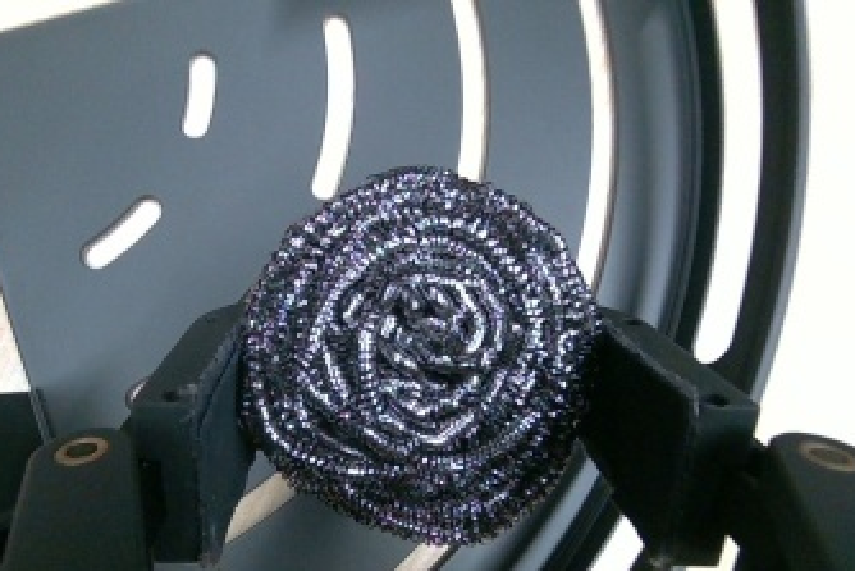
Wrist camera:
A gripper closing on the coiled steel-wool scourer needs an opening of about 5.4cm.
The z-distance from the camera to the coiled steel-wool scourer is 8.2cm.
